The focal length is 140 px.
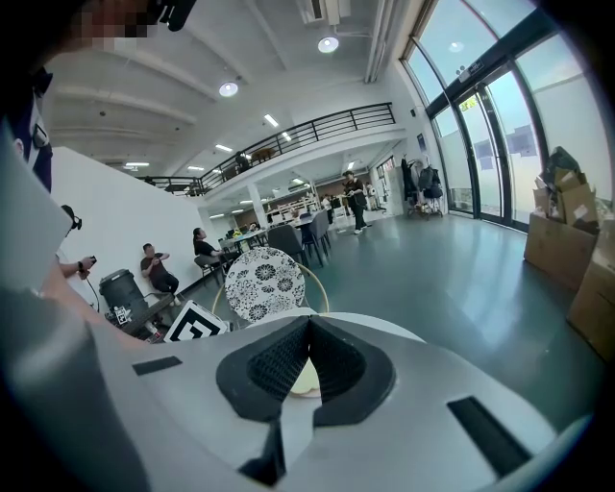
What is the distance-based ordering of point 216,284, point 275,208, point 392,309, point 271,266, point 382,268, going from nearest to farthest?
point 271,266 < point 392,309 < point 382,268 < point 216,284 < point 275,208

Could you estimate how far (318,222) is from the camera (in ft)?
6.967

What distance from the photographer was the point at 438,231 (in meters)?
2.135

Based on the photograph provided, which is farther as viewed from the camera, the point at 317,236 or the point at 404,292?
the point at 317,236

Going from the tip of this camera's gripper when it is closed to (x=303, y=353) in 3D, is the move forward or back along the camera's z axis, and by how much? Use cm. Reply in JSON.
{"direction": "back", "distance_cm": 1.9}

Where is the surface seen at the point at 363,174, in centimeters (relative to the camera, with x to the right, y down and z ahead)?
(239.3, -311.3, 582.0)

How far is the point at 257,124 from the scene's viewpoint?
12.254 ft

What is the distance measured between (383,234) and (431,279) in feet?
5.767

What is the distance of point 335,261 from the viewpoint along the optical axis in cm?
235.4

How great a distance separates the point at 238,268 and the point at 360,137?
4681 mm

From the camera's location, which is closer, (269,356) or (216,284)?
(269,356)

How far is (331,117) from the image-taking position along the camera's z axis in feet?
11.548

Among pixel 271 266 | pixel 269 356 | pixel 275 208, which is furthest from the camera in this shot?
pixel 275 208

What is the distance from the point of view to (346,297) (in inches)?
57.71

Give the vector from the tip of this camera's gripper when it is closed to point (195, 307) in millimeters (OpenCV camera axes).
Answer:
(-150, 33, 55)

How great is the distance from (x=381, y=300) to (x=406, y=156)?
422.4 centimetres

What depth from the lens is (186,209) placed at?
112.99 inches

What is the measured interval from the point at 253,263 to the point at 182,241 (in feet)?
10.562

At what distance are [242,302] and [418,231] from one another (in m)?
3.105

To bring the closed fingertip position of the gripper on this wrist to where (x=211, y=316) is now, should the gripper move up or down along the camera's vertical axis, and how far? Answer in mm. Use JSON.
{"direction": "down", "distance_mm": 46}

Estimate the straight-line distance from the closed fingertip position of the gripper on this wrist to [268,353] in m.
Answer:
0.049

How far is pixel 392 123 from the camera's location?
10.406 ft

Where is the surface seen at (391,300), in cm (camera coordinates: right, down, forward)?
(77.3, 51.9, 121.4)

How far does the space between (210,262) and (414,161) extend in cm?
492.4

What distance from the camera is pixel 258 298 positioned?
2.257ft

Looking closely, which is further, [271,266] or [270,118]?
[270,118]

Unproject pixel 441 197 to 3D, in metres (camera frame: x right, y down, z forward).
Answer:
(2.949, -1.064, 2.496)
